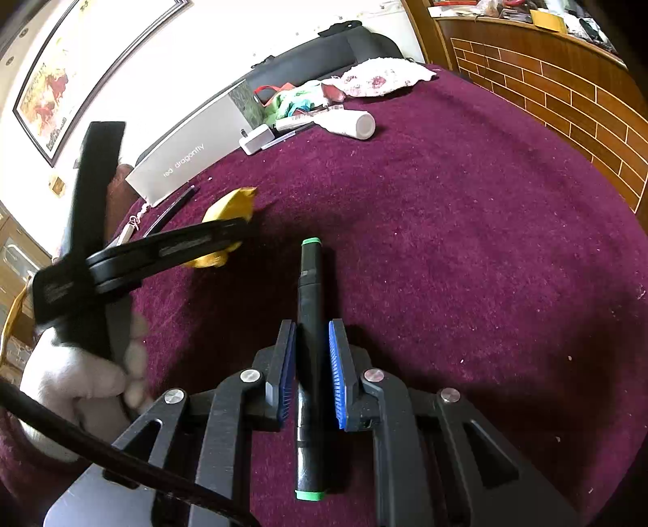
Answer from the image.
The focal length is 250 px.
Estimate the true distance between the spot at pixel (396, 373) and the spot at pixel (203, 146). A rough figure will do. 0.44 metres.
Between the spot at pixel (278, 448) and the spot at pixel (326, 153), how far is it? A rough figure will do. 0.25 metres.
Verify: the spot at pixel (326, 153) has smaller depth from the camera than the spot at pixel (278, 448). No.
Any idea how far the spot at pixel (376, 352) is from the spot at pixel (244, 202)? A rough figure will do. 0.15 metres.
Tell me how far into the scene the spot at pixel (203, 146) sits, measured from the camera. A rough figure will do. 0.37 metres.
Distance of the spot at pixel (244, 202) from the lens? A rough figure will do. 0.20 metres.
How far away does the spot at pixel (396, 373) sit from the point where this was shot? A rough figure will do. 0.10 metres.
